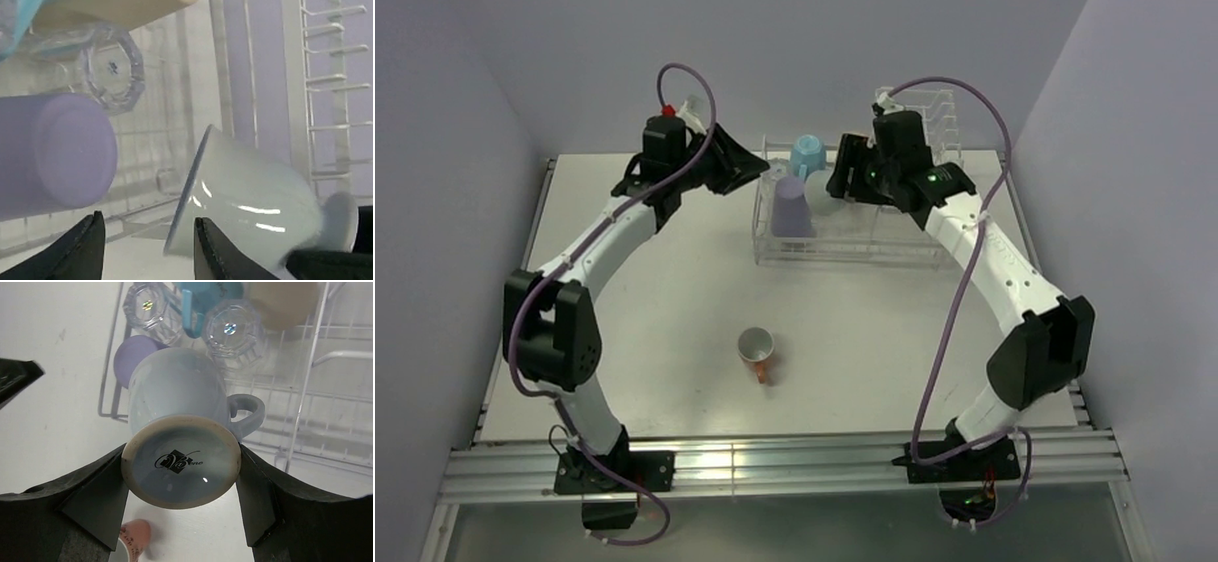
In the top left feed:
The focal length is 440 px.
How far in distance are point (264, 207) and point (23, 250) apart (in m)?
0.257

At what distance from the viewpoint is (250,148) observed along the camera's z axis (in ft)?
0.858

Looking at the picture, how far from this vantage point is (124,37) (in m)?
0.336

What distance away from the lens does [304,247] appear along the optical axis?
0.794 ft

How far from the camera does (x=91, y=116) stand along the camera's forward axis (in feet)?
0.772

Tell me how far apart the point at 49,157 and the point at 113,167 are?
46 mm

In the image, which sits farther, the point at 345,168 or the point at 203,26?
the point at 203,26

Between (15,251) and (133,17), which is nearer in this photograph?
(133,17)

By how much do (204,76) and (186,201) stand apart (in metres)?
0.510

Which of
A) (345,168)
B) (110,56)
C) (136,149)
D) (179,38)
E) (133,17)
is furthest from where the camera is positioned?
(179,38)

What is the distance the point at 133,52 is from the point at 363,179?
1.624 ft

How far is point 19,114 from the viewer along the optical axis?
21.1 cm

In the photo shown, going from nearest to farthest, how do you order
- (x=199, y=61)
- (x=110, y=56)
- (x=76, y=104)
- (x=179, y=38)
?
(x=76, y=104)
(x=110, y=56)
(x=179, y=38)
(x=199, y=61)

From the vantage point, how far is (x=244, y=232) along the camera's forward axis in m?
0.233

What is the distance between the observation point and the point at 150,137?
57.8cm

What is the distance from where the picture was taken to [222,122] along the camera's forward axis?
0.759 metres

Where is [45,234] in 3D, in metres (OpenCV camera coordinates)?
(-0.138, 0.092, 0.416)

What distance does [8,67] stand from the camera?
39.6 cm

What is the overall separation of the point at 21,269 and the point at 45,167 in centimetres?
12.0

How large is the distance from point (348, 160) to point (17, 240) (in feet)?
1.124

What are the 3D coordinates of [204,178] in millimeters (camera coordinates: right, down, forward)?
(9, 21, 231)

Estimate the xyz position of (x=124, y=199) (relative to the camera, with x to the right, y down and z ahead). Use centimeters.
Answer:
(-7.5, 7.3, 52.5)
